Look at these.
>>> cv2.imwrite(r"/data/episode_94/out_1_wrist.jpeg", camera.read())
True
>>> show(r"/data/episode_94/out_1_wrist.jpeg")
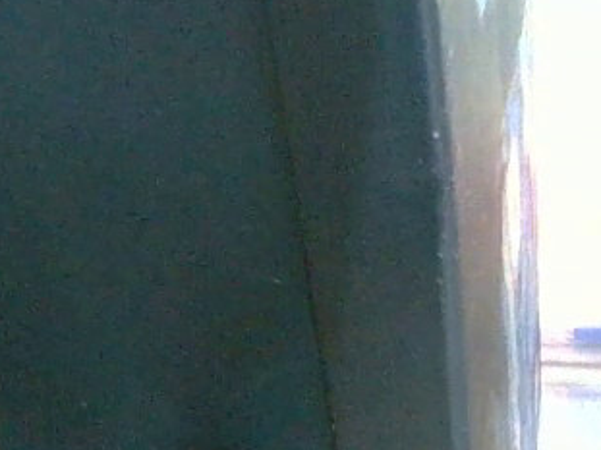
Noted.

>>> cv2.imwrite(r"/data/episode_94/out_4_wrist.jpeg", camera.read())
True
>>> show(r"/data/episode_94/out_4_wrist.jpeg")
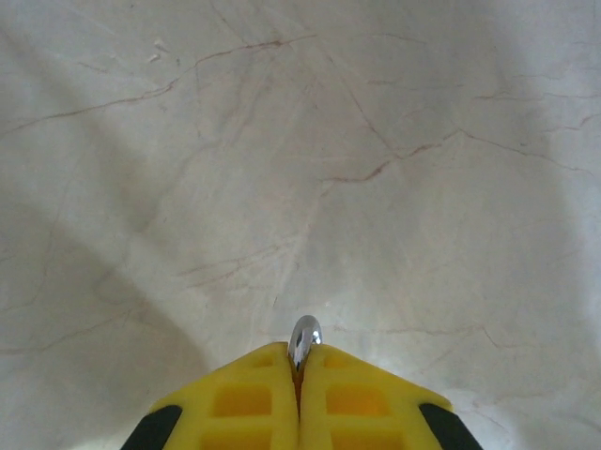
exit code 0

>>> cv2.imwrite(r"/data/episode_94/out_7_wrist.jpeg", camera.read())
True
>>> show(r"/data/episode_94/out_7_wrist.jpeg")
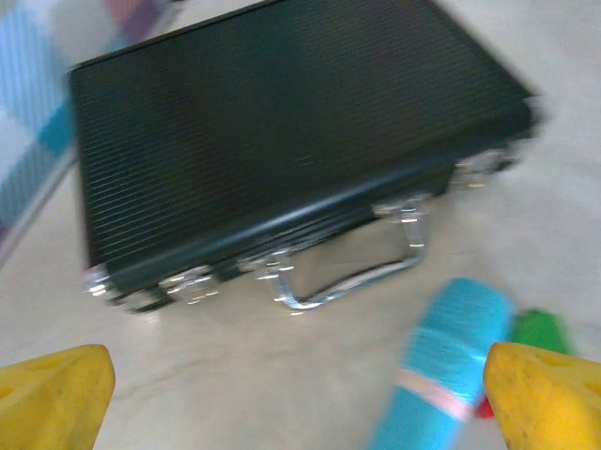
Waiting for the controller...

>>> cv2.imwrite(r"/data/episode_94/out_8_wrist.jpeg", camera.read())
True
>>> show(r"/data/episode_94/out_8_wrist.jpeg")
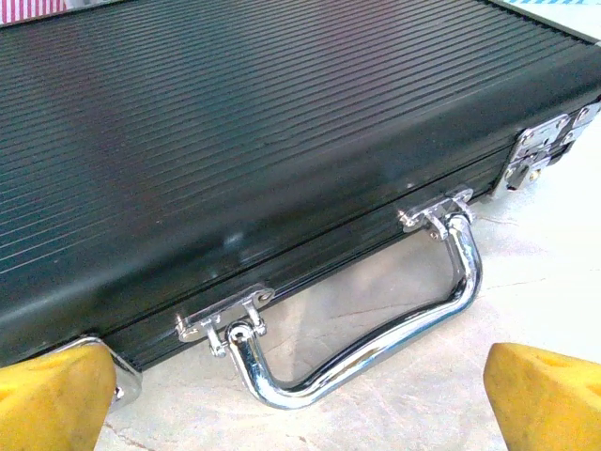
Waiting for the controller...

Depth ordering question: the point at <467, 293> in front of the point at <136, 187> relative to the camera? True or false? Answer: False.
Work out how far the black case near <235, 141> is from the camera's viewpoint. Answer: 5.1 inches.
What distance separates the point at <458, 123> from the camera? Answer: 5.2 inches.
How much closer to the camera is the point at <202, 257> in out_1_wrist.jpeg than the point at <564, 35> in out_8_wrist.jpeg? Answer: 3.1 inches.
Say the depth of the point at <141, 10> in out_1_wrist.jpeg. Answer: 3.1 inches.
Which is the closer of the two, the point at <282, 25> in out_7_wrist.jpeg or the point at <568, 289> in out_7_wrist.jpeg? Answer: The point at <568, 289> in out_7_wrist.jpeg.
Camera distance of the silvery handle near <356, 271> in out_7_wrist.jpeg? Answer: 9.7 inches.
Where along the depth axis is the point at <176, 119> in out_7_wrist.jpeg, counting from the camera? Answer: 10.0 inches.
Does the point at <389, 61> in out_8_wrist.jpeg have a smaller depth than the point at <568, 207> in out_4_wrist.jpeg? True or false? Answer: True.
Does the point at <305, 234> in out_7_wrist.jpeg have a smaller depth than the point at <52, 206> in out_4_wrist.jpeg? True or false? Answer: False.
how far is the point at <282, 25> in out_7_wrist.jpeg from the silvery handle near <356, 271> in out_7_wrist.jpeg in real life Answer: 7.8 inches.
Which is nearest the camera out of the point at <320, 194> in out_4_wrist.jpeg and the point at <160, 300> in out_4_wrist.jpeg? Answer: The point at <160, 300> in out_4_wrist.jpeg.
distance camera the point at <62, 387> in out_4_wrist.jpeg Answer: 3.6 inches.
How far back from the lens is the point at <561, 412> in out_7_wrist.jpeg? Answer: 2.7 inches.
